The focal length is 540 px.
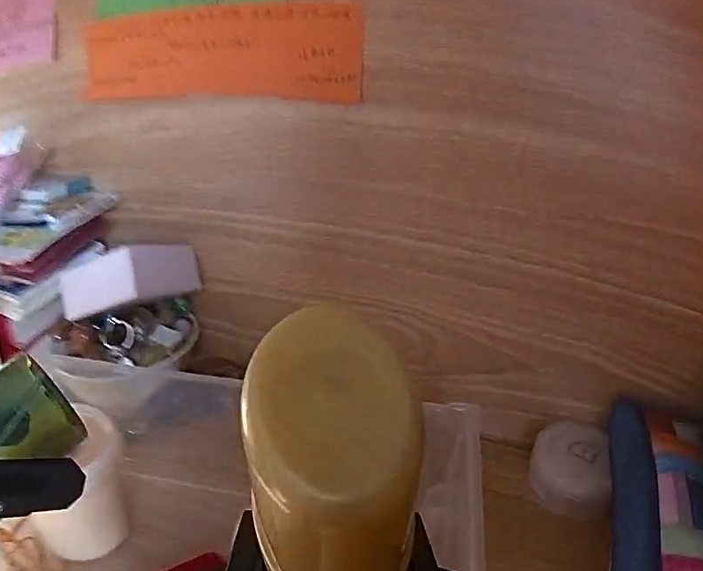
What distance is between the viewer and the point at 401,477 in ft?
0.22

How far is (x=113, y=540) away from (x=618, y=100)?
34.3 centimetres

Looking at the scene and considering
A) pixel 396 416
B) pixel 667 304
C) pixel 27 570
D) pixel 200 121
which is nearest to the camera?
pixel 396 416

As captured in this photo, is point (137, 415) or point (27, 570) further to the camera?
point (137, 415)

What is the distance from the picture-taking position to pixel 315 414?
0.229 ft

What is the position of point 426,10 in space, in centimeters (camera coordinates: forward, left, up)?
(25.7, -3.9, 14.6)

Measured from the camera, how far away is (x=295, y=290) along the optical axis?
1.135ft

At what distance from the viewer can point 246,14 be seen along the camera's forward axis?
283 millimetres

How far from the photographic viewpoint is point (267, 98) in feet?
0.99

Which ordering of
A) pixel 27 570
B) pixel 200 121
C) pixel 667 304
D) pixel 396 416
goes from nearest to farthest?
pixel 396 416, pixel 27 570, pixel 667 304, pixel 200 121

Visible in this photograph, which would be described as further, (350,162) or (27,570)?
(350,162)

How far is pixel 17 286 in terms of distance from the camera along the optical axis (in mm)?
296

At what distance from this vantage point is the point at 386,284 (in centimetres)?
32.7

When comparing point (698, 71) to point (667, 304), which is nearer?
point (698, 71)

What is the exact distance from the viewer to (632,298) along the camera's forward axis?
0.922 feet

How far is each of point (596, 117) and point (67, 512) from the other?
1.061ft

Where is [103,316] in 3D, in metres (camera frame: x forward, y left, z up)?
(0.320, 0.157, -0.015)

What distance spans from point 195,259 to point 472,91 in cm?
20.7

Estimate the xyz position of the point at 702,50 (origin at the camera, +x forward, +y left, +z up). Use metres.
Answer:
(0.217, -0.176, 0.131)

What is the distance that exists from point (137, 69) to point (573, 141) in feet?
0.86

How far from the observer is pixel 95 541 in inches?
8.88

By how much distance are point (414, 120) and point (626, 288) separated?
14.8 cm
